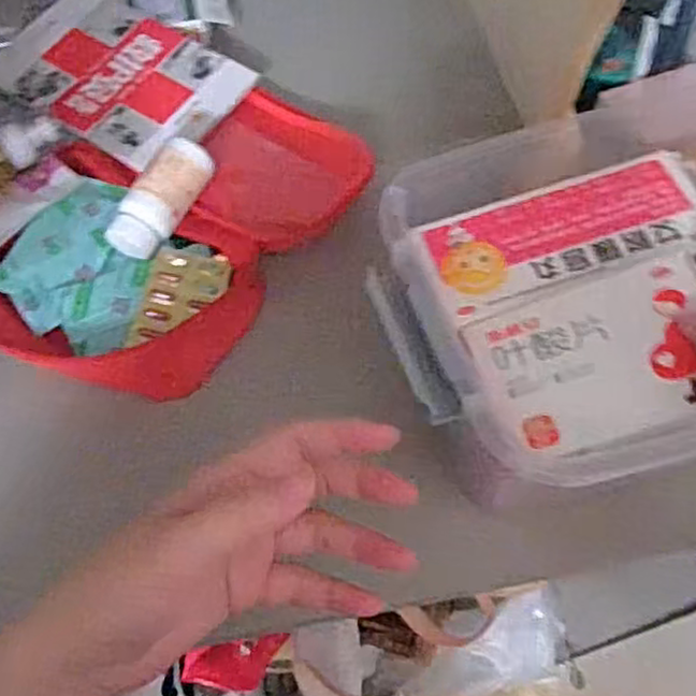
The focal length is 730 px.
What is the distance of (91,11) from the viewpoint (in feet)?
2.099

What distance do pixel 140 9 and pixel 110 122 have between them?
142mm

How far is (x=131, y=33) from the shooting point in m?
0.627

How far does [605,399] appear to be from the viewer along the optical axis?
389mm

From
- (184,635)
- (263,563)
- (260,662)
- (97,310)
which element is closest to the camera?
(184,635)

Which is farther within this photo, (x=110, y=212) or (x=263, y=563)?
(x=110, y=212)

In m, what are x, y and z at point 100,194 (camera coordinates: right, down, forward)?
(-0.198, -0.123, 0.562)

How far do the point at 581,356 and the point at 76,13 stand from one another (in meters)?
0.543

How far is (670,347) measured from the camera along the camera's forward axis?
38.8 cm

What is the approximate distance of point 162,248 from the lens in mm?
540

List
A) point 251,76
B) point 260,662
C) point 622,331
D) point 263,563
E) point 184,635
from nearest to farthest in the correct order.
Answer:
1. point 184,635
2. point 263,563
3. point 622,331
4. point 251,76
5. point 260,662

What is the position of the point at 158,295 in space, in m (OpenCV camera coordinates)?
(-0.141, -0.039, 0.530)

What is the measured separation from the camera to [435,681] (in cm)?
134.9

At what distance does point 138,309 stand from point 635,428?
1.100ft

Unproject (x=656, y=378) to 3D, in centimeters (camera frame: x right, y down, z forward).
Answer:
(15.4, 1.4, 38.6)

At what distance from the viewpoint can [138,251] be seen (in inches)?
20.93

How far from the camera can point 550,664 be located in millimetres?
1362

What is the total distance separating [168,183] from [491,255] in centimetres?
24.8

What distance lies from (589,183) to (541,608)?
105.4 cm

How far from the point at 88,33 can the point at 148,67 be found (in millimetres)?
72

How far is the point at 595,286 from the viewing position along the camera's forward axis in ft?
1.345

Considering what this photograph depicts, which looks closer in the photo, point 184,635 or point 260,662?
point 184,635
